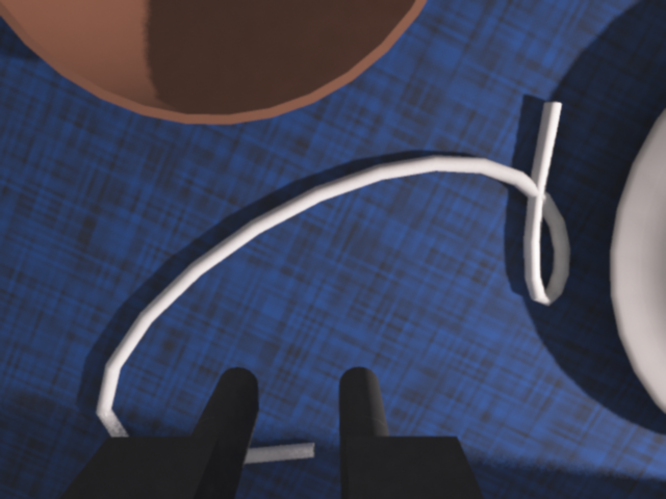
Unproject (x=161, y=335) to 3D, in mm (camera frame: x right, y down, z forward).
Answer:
(-77, 38, 225)

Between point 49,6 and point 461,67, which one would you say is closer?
point 49,6

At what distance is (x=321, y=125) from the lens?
0.208 metres

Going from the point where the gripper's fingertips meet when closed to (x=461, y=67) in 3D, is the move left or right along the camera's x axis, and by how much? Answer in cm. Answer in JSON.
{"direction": "right", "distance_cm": 6.2}

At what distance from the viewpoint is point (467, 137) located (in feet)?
0.682

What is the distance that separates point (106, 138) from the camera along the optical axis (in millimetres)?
210

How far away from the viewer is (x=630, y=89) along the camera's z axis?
0.203 m

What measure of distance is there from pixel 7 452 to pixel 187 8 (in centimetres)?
21.7

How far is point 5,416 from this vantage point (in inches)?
9.15

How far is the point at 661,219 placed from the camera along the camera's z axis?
0.200 metres

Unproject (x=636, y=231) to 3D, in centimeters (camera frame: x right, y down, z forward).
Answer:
(11.9, -0.7, 19.6)

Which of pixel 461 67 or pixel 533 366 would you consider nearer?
pixel 461 67

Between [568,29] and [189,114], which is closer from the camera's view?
[189,114]

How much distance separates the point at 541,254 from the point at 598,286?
29mm

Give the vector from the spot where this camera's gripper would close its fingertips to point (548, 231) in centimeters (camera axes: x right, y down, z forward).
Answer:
(10.2, -5.0, 7.1)

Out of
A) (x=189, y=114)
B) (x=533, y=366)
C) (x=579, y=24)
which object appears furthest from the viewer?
(x=533, y=366)

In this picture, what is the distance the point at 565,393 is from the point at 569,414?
0.41 inches

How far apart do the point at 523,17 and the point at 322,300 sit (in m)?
0.142

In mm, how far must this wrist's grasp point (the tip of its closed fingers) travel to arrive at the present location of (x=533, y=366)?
129

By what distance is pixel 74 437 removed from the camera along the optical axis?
9.20 inches

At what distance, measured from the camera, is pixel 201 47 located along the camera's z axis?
0.194 m

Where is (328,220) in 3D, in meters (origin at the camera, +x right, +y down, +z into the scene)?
(-0.002, -0.012, 0.215)

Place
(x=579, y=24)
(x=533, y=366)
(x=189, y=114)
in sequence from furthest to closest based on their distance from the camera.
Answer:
(x=533, y=366) > (x=579, y=24) > (x=189, y=114)

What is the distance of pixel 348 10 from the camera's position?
0.185m

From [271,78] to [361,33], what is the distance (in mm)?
36

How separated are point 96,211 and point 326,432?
0.142 meters
